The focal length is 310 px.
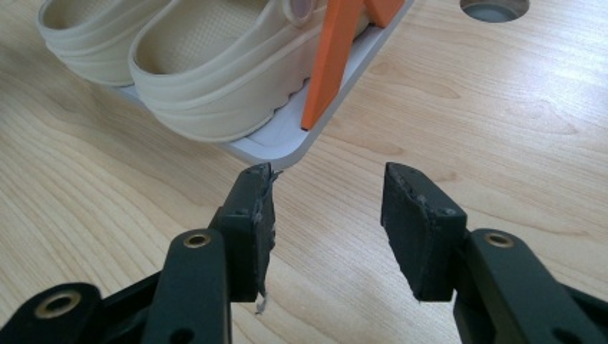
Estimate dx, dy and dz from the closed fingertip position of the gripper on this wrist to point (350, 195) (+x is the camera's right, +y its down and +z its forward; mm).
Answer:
(19, 8, 70)

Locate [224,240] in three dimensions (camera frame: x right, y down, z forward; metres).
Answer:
(-0.018, 0.016, 0.073)

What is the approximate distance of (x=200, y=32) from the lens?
0.681 feet

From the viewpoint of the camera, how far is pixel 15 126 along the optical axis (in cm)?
25.9

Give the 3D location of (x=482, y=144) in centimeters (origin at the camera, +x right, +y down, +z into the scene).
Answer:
(10.8, -1.7, 18.7)

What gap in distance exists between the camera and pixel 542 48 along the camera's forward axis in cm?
21.7

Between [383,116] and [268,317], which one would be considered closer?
[268,317]

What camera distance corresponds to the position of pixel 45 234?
0.660ft

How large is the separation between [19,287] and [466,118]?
29.3 cm

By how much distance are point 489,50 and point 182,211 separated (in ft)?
0.785

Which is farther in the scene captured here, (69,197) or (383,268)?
(69,197)

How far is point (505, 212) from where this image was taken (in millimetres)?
165

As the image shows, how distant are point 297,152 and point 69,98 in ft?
0.713

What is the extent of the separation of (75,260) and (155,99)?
0.367 feet

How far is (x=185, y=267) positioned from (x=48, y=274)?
186 mm

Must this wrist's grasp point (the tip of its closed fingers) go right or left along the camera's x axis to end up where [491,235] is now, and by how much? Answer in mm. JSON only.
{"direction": "right", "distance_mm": 33}

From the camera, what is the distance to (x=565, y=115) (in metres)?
0.188

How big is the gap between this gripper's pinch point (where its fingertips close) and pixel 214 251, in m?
0.055

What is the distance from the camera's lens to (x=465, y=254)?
0.070 m

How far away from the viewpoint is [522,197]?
16.8 centimetres

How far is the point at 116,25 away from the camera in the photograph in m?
0.210

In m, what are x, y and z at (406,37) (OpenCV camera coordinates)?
(0.081, -0.104, 0.242)

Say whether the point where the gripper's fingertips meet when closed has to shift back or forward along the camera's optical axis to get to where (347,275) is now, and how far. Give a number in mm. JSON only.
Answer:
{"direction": "forward", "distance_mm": 48}

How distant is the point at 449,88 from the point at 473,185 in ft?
0.244

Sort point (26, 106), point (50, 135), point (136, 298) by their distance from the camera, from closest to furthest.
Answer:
point (136, 298) → point (50, 135) → point (26, 106)

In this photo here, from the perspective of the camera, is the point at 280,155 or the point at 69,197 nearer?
the point at 280,155

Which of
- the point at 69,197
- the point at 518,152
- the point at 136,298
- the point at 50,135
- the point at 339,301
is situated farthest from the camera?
the point at 50,135
